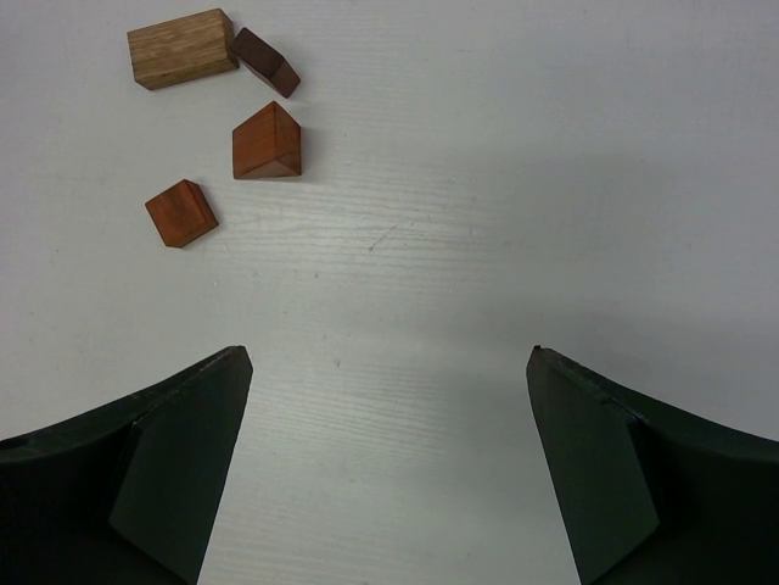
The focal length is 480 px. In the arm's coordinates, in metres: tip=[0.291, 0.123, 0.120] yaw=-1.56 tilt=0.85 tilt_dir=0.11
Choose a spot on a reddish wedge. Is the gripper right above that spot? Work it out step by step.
Reddish wedge: at (267, 140)
Where the gripper would land: (415, 326)
Gap right in the image ≈ -0.073 m
Gap up in the image ≈ 0.099 m
Image right, in the arm's axes = (cos(yaw), sin(yaw)) = (cos(-1.56), sin(-1.56)) = (0.011, -1.000)
Image up, in the arm's axes = (-sin(yaw), cos(yaw)) = (1.000, 0.011)
Move = gap right × image right + gap up × image up = -0.073 × (0.011, -1.000) + 0.099 × (1.000, 0.011) = (0.098, 0.074) m
New position = tip + move = (0.291, 0.123) + (0.098, 0.074) = (0.389, 0.197) m
Distance to move = √(0.098² + 0.074²) = 0.123 m
Lined up (within 0.02 m)? 0.123 ≥ 0.02, so no
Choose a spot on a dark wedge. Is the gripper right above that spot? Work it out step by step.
Dark wedge: at (265, 61)
Where the gripper would land: (415, 326)
Gap right in the image ≈ -0.074 m
Gap up in the image ≈ 0.140 m
Image right, in the arm's axes = (cos(yaw), sin(yaw)) = (cos(-1.56), sin(-1.56)) = (0.011, -1.000)
Image up, in the arm's axes = (-sin(yaw), cos(yaw)) = (1.000, 0.011)
Move = gap right × image right + gap up × image up = -0.074 × (0.011, -1.000) + 0.140 × (1.000, 0.011) = (0.139, 0.076) m
New position = tip + move = (0.291, 0.123) + (0.139, 0.076) = (0.430, 0.199) m
Distance to move = √(0.139² + 0.076²) = 0.158 m
Lined up (within 0.02 m)? 0.158 ≥ 0.02, so no
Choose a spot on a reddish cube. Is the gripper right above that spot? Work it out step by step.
Reddish cube: at (181, 212)
Where the gripper would land: (415, 326)
Gap right in the image ≈ -0.131 m
Gap up in the image ≈ 0.065 m
Image right, in the arm's axes = (cos(yaw), sin(yaw)) = (cos(-1.56), sin(-1.56)) = (0.011, -1.000)
Image up, in the arm's axes = (-sin(yaw), cos(yaw)) = (1.000, 0.011)
Move = gap right × image right + gap up × image up = -0.131 × (0.011, -1.000) + 0.065 × (1.000, 0.011) = (0.064, 0.132) m
New position = tip + move = (0.291, 0.123) + (0.064, 0.132) = (0.355, 0.255) m
Distance to move = √(0.064² + 0.132²) = 0.147 m
Lined up (within 0.02 m)? 0.147 ≥ 0.02, so no
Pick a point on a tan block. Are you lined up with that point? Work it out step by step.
Tan block: at (180, 49)
Where the gripper would land: (415, 326)
Gap right in the image ≈ -0.130 m
Gap up in the image ≈ 0.158 m
Image right, in the arm's axes = (cos(yaw), sin(yaw)) = (cos(-1.56), sin(-1.56)) = (0.011, -1.000)
Image up, in the arm's axes = (-sin(yaw), cos(yaw)) = (1.000, 0.011)
Move = gap right × image right + gap up × image up = -0.130 × (0.011, -1.000) + 0.158 × (1.000, 0.011) = (0.157, 0.132) m
New position = tip + move = (0.291, 0.123) + (0.157, 0.132) = (0.448, 0.255) m
Distance to move = √(0.157² + 0.132²) = 0.205 m
Lined up (within 0.02 m)? 0.205 ≥ 0.02, so no
